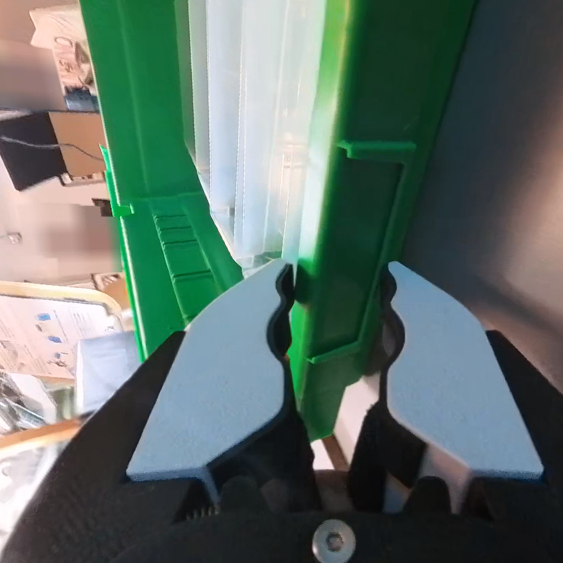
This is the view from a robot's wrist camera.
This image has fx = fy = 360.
(1) What distance separates point (176, 327) from the camera?
Solution: about 239 mm
(2) What distance separates point (540, 481) from the camera?
Solution: about 53 mm
(3) What distance separates point (508, 291) from the camera?
Solution: about 102 mm
(4) What distance separates point (315, 157) from the camera?
Solution: about 101 mm
(5) What distance separates point (243, 262) from the camera?
Solution: about 228 mm
(6) What distance separates point (105, 68) from the camera?
Solution: about 310 mm
